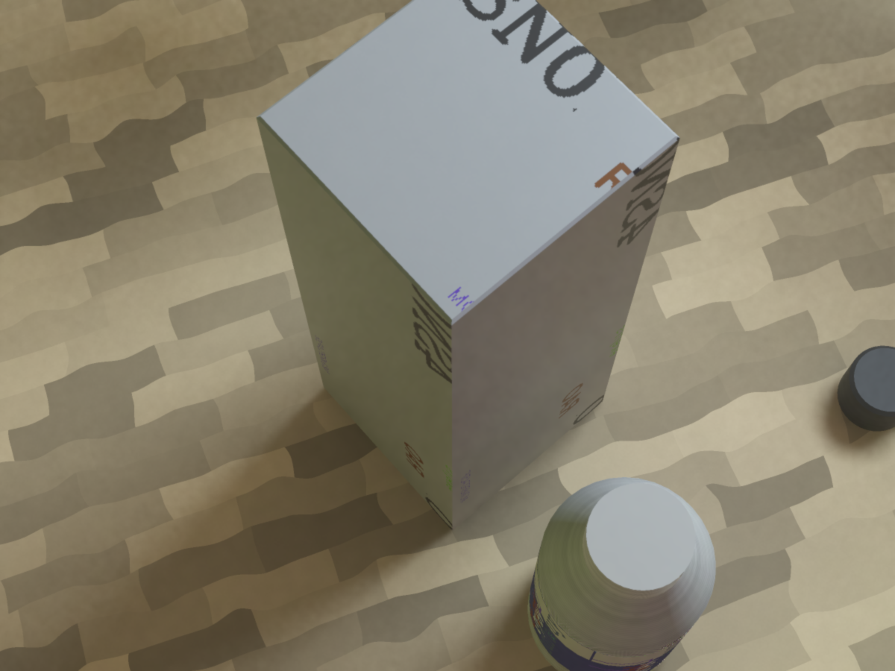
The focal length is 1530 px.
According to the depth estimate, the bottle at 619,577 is 42 cm from the camera.
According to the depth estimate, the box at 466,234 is 35 cm from the camera.
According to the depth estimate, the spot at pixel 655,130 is 36 cm from the camera.
